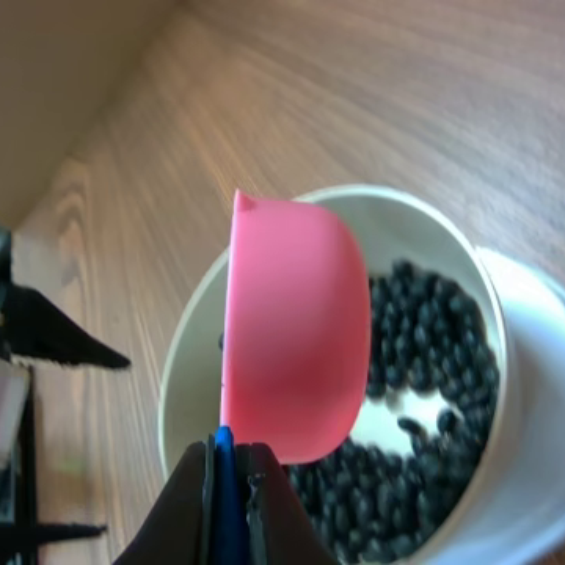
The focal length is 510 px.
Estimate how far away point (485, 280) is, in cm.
17.0
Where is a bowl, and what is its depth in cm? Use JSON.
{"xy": [402, 229], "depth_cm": 23.0}
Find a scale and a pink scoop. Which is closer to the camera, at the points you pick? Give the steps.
Scale: pixel (559, 473), depth ~ 18.6 cm
Pink scoop: pixel (297, 287), depth ~ 11.8 cm
Compare the depths: 11.8 < 18.6
Closer: pink scoop
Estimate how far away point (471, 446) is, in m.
0.193
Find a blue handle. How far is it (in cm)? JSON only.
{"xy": [234, 518], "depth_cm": 7.8}
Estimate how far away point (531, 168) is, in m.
0.276
